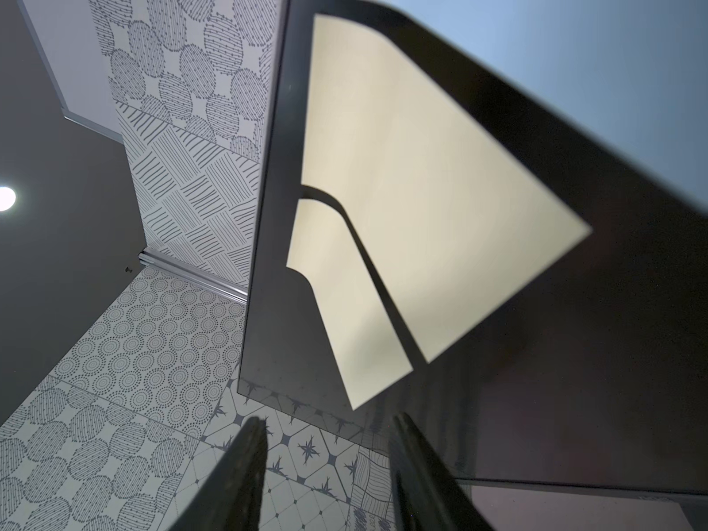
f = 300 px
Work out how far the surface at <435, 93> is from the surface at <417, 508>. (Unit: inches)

3.5 in.

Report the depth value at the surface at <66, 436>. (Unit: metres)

0.505 m.

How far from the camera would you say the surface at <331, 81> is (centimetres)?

8.1 cm.

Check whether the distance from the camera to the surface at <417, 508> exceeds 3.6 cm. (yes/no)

Yes.

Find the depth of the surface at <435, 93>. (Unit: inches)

2.6 in.

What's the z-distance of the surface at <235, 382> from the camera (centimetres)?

67.4 cm.

